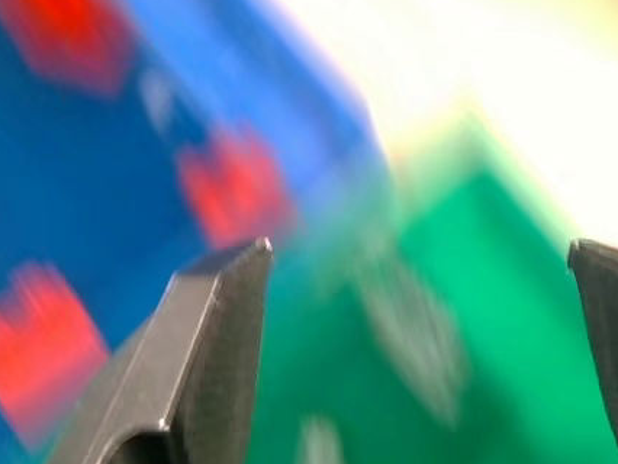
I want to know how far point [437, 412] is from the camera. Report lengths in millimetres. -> 185
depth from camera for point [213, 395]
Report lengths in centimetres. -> 7.0
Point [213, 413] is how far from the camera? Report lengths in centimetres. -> 7.0
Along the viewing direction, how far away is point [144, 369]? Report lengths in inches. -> 2.5
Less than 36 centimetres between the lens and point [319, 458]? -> yes
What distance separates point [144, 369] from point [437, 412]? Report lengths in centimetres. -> 14.1
